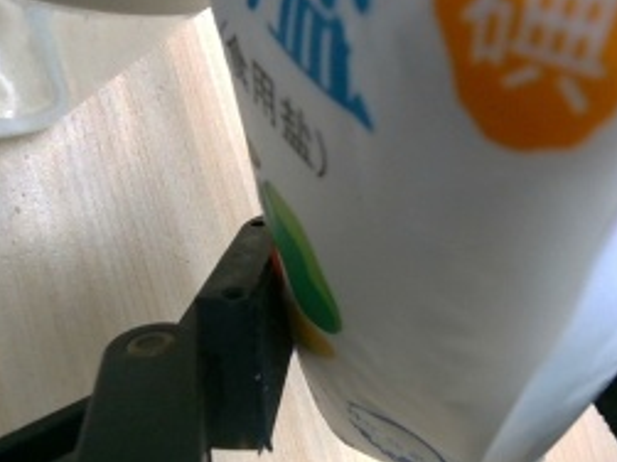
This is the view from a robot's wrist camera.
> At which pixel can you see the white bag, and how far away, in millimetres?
(492, 168), 43 mm
